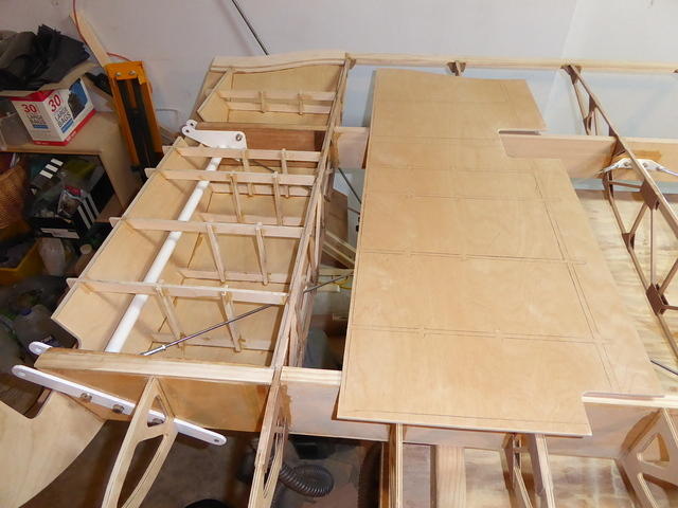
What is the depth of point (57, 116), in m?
1.827
